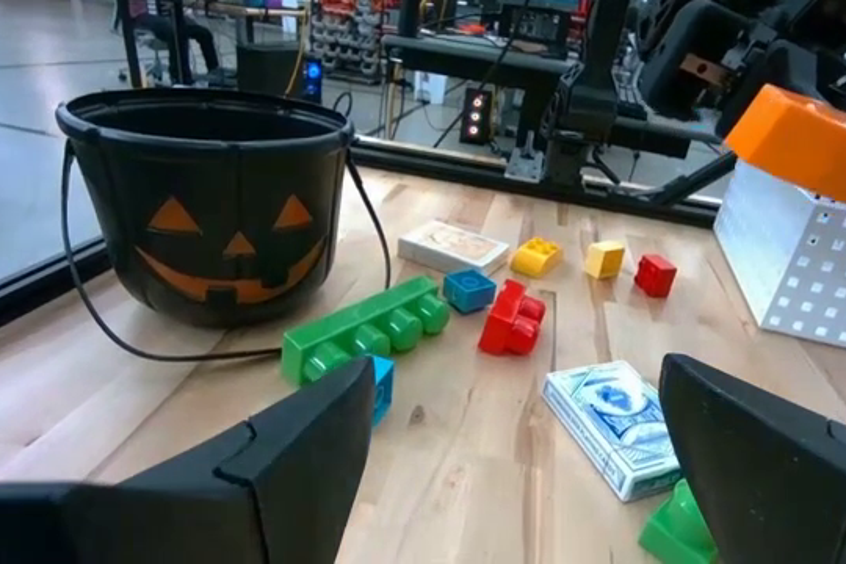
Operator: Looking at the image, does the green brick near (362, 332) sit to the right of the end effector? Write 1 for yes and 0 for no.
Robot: 0
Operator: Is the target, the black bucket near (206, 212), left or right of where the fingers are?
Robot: left
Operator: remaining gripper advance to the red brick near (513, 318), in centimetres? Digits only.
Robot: 24.7
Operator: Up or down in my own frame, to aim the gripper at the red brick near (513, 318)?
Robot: down
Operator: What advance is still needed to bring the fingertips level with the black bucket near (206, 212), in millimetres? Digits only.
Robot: 210
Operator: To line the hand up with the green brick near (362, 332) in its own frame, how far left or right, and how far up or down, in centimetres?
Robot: left by 8.5 and down by 8.7
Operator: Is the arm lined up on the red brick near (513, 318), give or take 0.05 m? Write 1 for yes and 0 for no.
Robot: 0
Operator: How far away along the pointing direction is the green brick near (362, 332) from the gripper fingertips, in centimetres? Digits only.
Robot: 20.6
